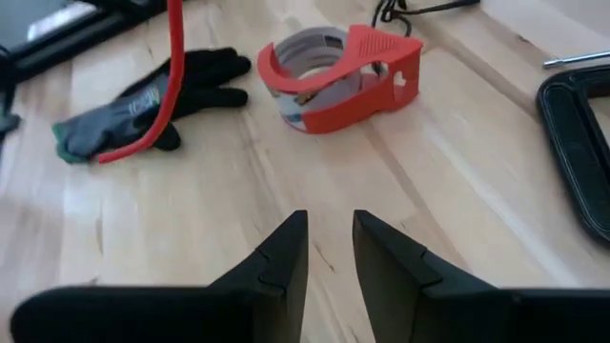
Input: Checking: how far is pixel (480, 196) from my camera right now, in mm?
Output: Approximately 224mm.
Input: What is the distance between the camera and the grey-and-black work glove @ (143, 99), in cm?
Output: Approximately 35.7cm.
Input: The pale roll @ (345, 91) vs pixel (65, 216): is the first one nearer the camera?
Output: Yes.
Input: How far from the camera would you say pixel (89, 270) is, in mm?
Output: Approximately 276mm.
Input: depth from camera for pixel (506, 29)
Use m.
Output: Approximately 0.294m.
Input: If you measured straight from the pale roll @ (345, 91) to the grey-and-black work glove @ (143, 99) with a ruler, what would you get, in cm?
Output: Approximately 24.7cm.
